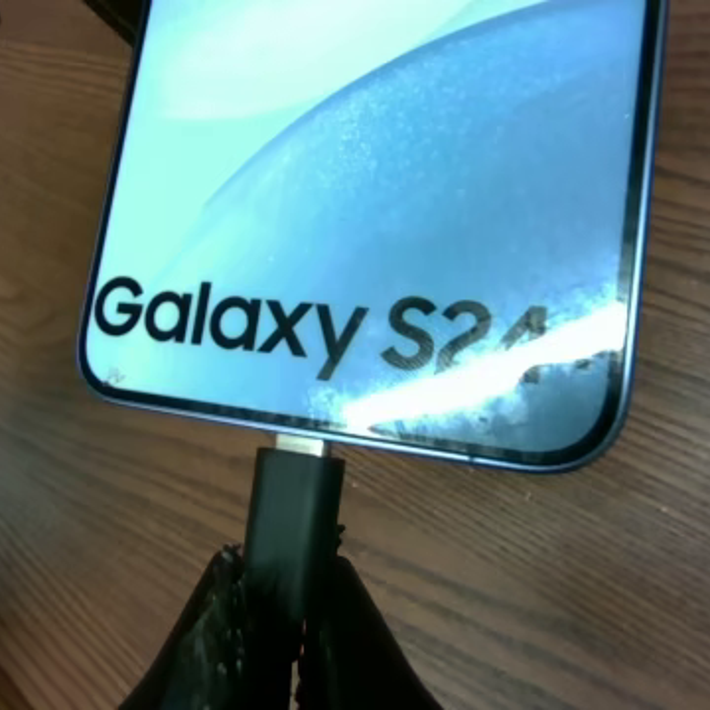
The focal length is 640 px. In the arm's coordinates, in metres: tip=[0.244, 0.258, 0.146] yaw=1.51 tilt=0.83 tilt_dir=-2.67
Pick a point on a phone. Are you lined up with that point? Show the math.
Phone: pixel (371, 255)
Going straight down, the gripper lands at: (516, 552)
Offset right in the picture ≈ 0.021 m, after correcting for the viewing angle (in raw pixels, the point is left of the landing spot)
Offset up in the picture ≈ 0.041 m
Picture right, in the arm's axes = (cos(yaw), sin(yaw)) = (cos(1.51), sin(1.51)) = (0.061, 0.998)
Picture up, in the arm's axes = (-sin(yaw), cos(yaw)) = (-0.998, 0.061)
Move = offset right × picture right + offset up × picture up = 0.021 × (0.061, 0.998) + 0.041 × (-0.998, 0.061) = (-0.040, 0.023) m
New position = tip + move = (0.244, 0.258) + (-0.040, 0.023) = (0.204, 0.281) m
Length of the move = √((-0.040)² + 0.023²) = 0.046 m
Lined up (within 0.02 m)? 0.046 ≥ 0.02, so no
